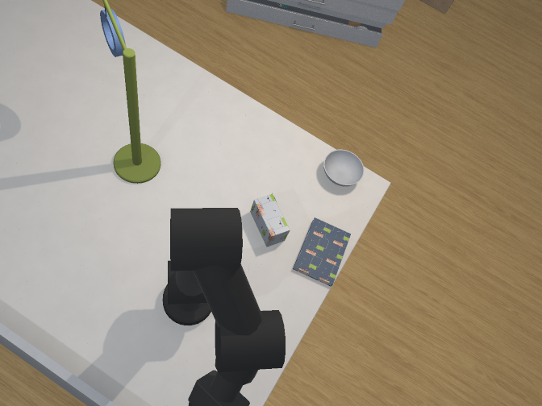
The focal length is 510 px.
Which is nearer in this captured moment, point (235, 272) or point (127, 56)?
point (235, 272)

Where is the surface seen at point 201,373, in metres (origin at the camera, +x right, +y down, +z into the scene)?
(-0.178, 0.435, 1.302)

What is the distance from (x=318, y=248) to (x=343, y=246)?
0.266 feet

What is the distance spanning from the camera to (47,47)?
66.42 inches

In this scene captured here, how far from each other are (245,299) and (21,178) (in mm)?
919

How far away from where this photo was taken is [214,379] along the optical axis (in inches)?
37.76

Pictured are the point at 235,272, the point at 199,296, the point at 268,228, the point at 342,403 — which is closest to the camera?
the point at 235,272

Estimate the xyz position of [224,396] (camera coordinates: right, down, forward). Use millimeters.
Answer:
(-86, 360, 947)

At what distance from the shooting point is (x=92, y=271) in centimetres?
137.0

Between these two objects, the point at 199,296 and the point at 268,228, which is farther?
the point at 268,228

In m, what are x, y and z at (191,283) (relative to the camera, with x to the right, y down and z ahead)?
(-0.162, 0.164, 1.042)

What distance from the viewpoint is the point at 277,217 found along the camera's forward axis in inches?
57.61

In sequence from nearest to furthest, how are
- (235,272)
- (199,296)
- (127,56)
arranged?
(235,272) → (127,56) → (199,296)

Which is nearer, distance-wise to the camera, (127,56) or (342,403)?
(127,56)

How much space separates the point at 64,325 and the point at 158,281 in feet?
0.841

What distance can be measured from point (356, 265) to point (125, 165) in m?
1.180

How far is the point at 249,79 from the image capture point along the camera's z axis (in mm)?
2667

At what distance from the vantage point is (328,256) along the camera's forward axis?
59.15 inches

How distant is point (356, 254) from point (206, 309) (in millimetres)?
1109

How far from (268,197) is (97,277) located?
52.0cm

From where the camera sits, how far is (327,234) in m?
1.536

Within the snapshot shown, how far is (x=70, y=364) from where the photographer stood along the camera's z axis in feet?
4.114

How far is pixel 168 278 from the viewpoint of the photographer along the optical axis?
1.186 meters
